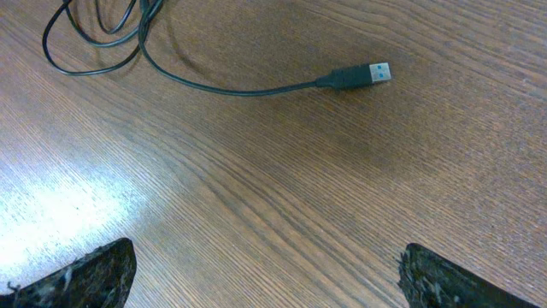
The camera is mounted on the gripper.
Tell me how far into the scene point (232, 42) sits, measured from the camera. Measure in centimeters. 23 centimeters
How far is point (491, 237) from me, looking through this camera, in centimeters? 15 centimeters
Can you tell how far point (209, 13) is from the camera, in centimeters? 25 centimeters
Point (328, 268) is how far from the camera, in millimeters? 175 millimeters
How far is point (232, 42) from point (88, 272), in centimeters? 21 centimeters
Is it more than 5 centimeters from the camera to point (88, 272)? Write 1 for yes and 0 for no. 1
